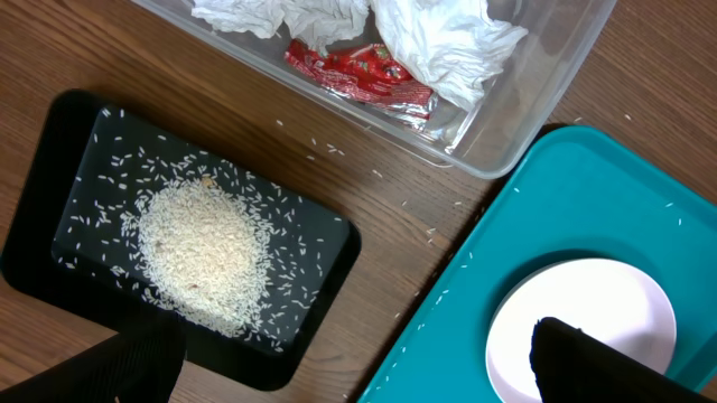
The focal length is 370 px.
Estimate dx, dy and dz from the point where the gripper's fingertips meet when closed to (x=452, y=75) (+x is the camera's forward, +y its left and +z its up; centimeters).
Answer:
(18.2, -7.2, 13.1)

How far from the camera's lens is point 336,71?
0.282m

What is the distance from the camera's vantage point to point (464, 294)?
1.192 feet

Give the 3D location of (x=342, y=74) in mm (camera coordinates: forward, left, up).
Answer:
(284, 13, 100)

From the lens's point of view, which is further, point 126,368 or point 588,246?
point 588,246

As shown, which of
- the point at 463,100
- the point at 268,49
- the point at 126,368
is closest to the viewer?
the point at 126,368

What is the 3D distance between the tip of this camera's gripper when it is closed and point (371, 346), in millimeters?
305

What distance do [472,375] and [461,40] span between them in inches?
12.96

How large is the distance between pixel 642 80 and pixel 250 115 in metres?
0.354

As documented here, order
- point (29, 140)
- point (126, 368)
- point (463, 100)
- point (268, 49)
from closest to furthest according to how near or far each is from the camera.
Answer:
point (126, 368) → point (463, 100) → point (268, 49) → point (29, 140)

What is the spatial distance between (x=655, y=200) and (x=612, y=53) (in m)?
0.146

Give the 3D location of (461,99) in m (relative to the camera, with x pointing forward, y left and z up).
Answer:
(0.280, -0.078, 0.080)

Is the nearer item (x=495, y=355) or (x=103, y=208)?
(x=103, y=208)

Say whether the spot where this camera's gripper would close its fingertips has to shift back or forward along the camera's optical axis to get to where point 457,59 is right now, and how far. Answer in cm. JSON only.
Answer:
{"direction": "forward", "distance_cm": 18.6}

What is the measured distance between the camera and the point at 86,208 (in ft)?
1.102

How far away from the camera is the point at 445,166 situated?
335 millimetres

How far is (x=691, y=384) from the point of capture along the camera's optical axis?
15.00 inches

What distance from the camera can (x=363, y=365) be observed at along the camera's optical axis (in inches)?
15.02

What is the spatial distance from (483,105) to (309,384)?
1.080ft

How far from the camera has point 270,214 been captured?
0.341 metres

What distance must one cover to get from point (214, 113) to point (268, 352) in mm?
241

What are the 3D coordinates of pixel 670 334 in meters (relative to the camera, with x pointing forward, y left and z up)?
(0.368, -0.318, -0.135)

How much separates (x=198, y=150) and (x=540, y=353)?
31.4 centimetres

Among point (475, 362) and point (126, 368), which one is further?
point (475, 362)

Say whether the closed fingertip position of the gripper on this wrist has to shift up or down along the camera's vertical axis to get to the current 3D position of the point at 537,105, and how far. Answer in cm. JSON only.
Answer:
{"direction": "up", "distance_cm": 9.7}

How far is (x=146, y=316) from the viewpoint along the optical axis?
14.07 inches

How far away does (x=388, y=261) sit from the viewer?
357mm
